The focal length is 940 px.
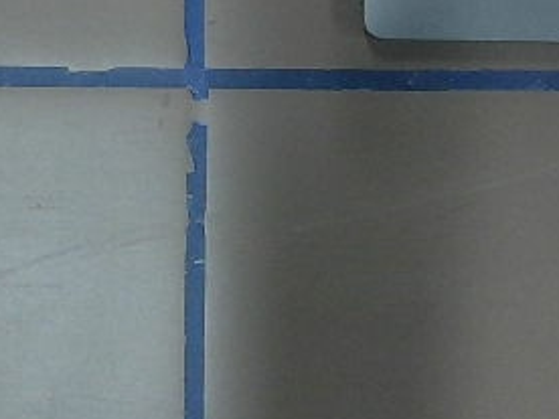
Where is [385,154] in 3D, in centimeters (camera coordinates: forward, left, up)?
(46.9, -5.2, 2.7)

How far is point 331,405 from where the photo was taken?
489 millimetres

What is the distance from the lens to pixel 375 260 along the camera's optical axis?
478mm

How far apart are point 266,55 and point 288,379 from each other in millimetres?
164

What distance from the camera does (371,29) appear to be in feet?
1.484

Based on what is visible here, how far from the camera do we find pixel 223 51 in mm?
457

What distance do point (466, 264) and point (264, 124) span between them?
0.122m

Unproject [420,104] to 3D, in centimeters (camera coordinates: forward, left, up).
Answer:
(46.5, -6.9, 5.2)

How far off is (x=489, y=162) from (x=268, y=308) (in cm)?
13.1

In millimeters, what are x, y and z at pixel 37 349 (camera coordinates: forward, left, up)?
(478, 124, -71)

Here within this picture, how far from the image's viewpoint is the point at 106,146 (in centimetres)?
46.2

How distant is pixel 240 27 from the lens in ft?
1.493

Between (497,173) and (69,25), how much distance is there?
0.223 meters

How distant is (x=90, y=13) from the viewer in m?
0.451

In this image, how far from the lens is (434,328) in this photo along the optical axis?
48.5 centimetres

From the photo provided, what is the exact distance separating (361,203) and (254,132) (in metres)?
0.064

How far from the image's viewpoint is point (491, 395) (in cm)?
49.1

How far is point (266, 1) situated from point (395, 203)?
119 millimetres
